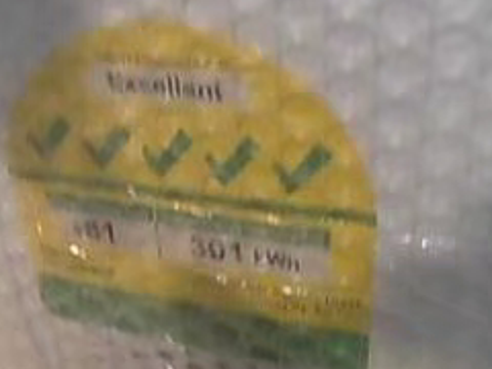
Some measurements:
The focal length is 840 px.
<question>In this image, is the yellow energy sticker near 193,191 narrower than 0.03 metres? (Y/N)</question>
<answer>N</answer>
